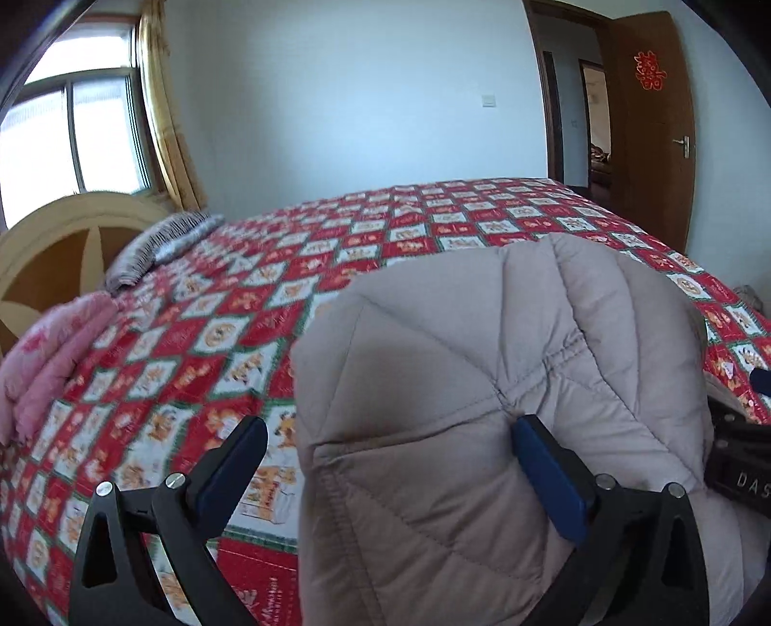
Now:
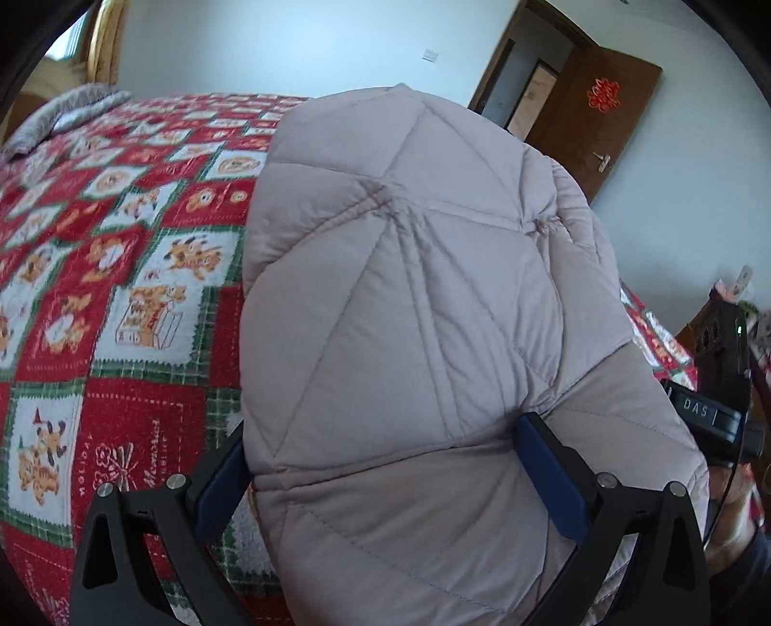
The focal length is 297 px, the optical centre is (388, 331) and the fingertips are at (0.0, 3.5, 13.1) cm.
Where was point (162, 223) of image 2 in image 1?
[269, 392]
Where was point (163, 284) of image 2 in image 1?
[274, 464]
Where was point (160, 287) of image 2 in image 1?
[273, 468]
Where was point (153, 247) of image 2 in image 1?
[264, 419]
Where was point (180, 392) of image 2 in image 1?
[293, 560]
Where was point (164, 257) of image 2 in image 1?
[274, 433]
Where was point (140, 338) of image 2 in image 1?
[260, 513]
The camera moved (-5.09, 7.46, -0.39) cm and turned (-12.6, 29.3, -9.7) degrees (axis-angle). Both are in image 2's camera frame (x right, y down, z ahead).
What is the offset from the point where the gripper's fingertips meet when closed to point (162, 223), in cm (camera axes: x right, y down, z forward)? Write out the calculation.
Match in image 1: (269, 392)
Lens distortion: too large to triangulate
Depth ≈ 19.6 cm
Right of the camera ≈ -20.4 cm
Down from the camera ≈ -9.7 cm
From the fingertips = (right, down, depth) - fingertips = (-20.4, -9.7, 19.6) - (0.0, 3.5, 13.1) = (-20.4, -13.2, 6.5) cm
Between the fingers? no
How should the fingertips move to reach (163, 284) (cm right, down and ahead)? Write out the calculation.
Match in image 1: (274, 464)
Lens distortion: too large to triangulate
Depth ≈ 15.9 cm
Right of the camera ≈ -15.6 cm
Down from the camera ≈ -3.2 cm
From the fingertips = (right, down, depth) - fingertips = (-15.6, -3.2, 15.9) - (0.0, 3.5, 13.1) = (-15.6, -6.7, 2.8) cm
Between the fingers? no
